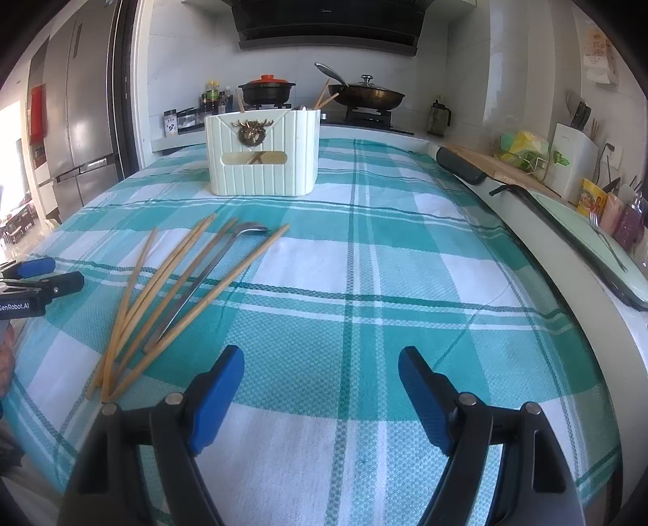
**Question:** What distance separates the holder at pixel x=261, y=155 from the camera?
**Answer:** 31 cm

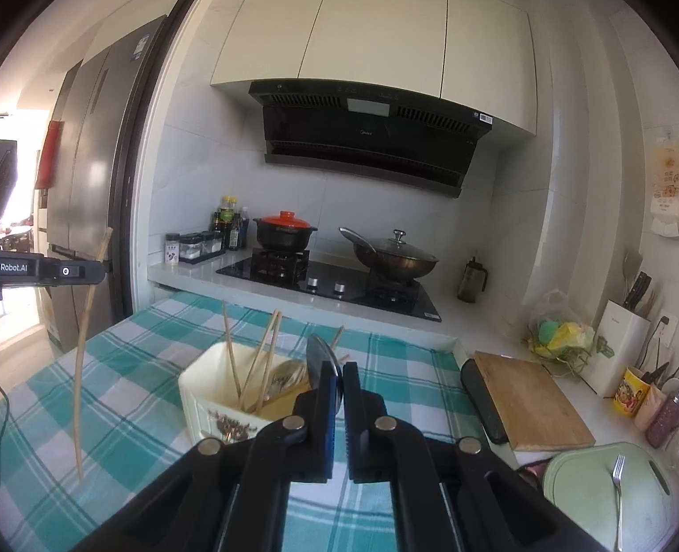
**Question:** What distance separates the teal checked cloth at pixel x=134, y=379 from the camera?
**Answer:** 37 cm

